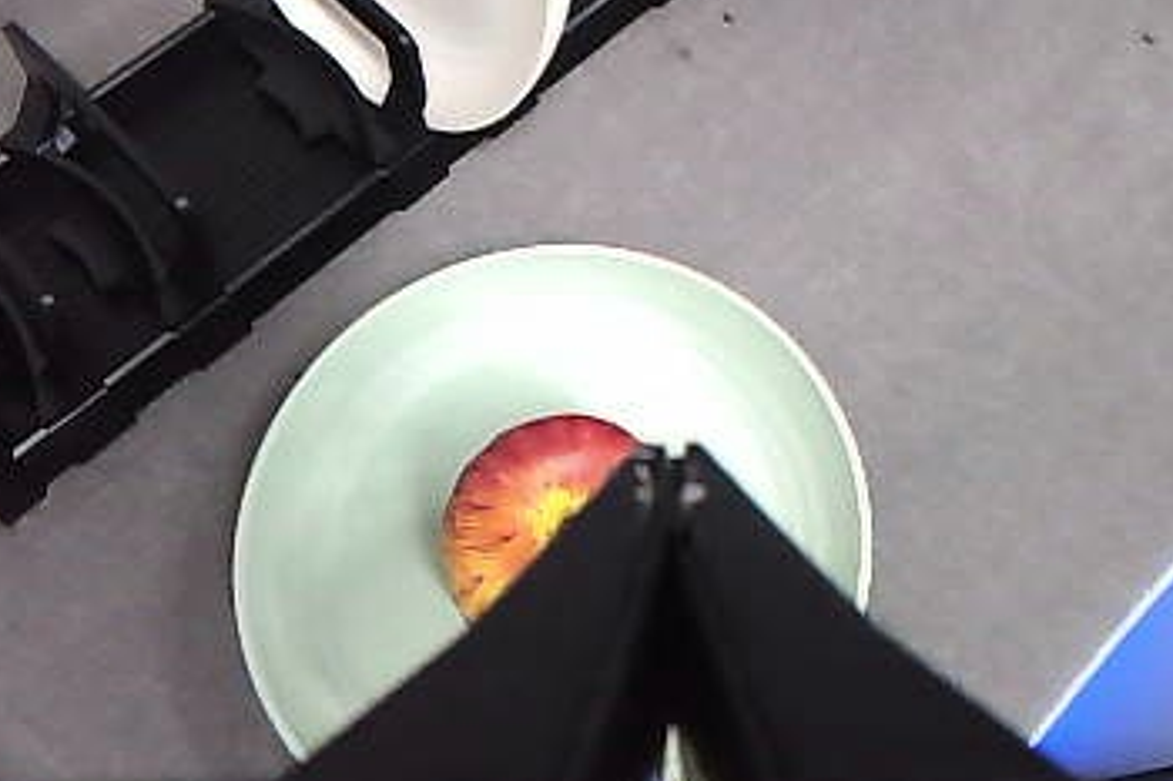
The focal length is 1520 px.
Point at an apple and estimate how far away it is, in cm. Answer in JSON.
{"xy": [544, 470], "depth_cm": 46.7}
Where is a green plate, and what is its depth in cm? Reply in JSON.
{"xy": [521, 336], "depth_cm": 53.5}
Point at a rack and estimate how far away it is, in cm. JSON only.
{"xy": [35, 289], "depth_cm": 46.9}
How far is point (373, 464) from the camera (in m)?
0.514
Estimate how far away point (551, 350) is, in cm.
53.5
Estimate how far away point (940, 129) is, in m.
0.584
